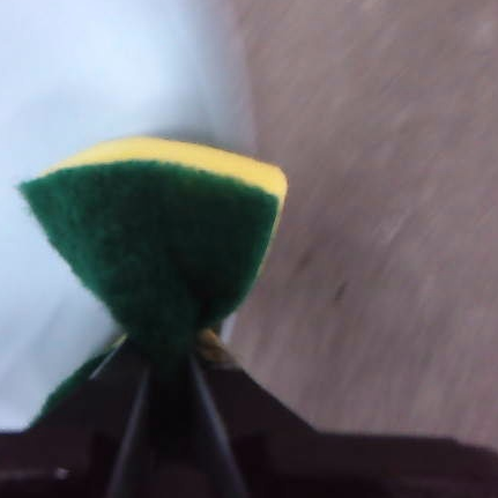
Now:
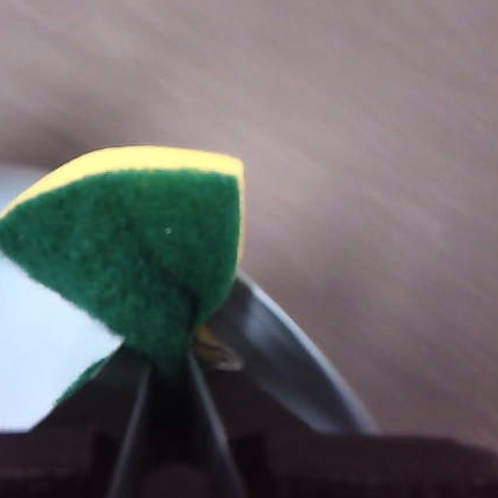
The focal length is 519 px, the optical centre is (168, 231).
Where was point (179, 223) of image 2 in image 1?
moved
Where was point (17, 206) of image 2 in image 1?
moved
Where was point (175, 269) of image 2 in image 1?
moved
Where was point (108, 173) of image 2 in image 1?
moved
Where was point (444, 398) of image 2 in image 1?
[347, 187]
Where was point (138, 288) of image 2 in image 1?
moved
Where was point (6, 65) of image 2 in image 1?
out of view
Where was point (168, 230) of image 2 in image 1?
moved
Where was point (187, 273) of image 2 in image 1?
moved
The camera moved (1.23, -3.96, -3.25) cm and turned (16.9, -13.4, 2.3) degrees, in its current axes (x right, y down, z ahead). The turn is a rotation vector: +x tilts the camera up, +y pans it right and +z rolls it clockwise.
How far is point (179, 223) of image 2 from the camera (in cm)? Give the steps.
Match in image 1: it moved, so can't triangulate
Depth ≈ 11.1 cm
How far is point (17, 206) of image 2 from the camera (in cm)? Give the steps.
Match in image 1: it moved, so can't triangulate
Depth ≈ 10.7 cm
